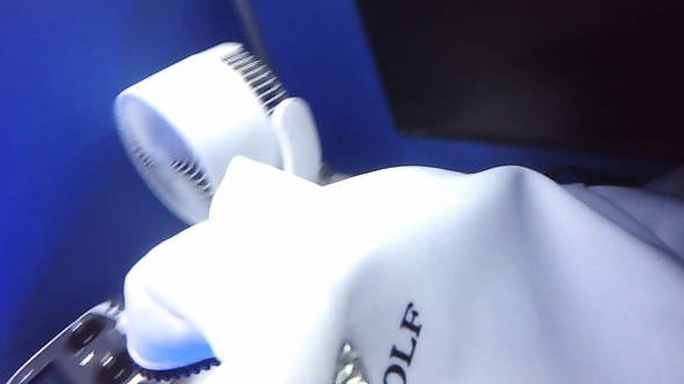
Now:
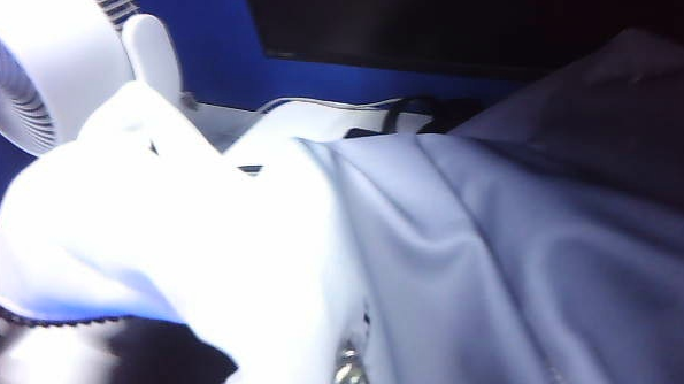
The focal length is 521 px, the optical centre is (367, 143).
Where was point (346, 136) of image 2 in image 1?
hidden
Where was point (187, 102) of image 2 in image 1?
[324, 173]
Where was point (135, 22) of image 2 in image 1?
[283, 105]
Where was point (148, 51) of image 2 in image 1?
[295, 132]
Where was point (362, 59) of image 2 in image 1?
[498, 139]
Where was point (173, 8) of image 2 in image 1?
[313, 88]
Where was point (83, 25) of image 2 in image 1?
[242, 111]
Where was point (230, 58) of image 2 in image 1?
[363, 133]
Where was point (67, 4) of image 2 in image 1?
[230, 93]
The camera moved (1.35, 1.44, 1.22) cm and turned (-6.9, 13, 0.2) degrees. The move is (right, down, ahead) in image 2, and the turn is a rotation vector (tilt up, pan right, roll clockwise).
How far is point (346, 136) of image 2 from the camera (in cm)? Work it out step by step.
In image 1: hidden, so can't triangulate
Depth ≈ 63.9 cm
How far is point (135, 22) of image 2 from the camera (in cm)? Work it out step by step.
In image 1: (283, 105)
Lens distortion: small
Without the rotation = (283, 105) rotated by (6.9, -13, -0.2) degrees = (152, 37)
Parallax in x = 152 - 135 = 17 px
Pixels from centre = 152 - 367 = -215 px
Depth = (focal length × move right - pixels from centre × move ahead) / parallax = (521 × 1.35 - (-215) × 1.22) / 17 = (703.35 - (-262.3)) / 17 = 965.65 / 17 = 56.8 cm
